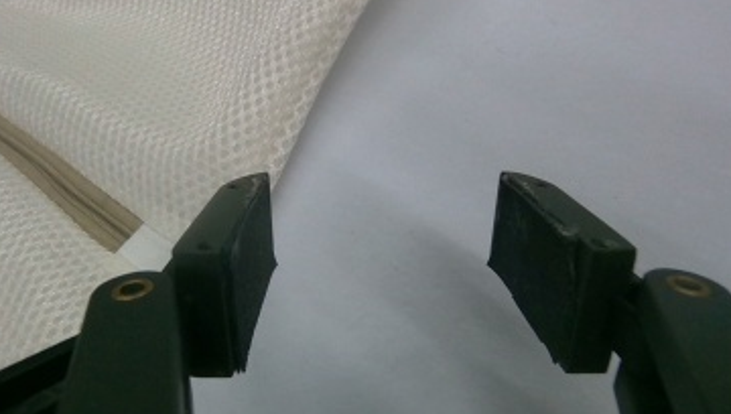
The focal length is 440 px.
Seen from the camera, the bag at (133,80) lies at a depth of 0.188 metres.
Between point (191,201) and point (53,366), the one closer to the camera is point (53,366).
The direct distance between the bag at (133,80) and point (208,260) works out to 0.157 metres.
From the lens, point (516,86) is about 0.156 metres away.
